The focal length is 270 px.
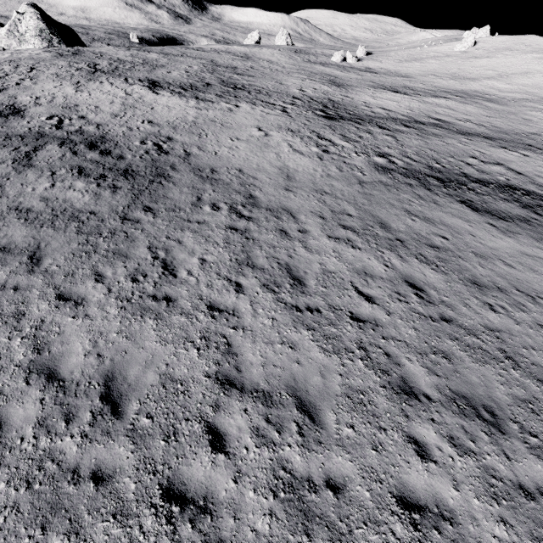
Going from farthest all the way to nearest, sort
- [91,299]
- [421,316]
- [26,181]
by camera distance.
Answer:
[26,181], [421,316], [91,299]

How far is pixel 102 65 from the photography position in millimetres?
34969

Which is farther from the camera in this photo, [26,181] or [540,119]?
[540,119]

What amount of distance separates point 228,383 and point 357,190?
12236 millimetres

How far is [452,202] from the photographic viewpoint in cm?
1466

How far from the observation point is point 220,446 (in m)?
5.21

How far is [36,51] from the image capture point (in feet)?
128

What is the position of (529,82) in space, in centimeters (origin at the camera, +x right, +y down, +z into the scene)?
(4663, -3407, 4900)

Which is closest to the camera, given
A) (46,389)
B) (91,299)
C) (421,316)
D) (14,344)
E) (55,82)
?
(46,389)

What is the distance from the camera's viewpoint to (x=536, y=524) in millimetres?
4809

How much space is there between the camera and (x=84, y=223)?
32.9 feet

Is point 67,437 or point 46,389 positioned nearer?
point 67,437

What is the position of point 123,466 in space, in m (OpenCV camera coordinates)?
(-2.64, 3.47, 4.84)

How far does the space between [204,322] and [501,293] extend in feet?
33.0

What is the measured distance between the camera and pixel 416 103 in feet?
120

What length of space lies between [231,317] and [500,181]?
2056 cm

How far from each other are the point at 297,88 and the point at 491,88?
122ft

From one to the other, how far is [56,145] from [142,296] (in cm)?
1344

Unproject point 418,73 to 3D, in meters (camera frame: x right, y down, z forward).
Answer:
(31.06, -41.80, 57.28)

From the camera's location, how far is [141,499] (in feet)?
14.9

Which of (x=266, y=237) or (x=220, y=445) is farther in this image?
(x=266, y=237)

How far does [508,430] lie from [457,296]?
4.21 meters

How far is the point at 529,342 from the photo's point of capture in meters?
7.91
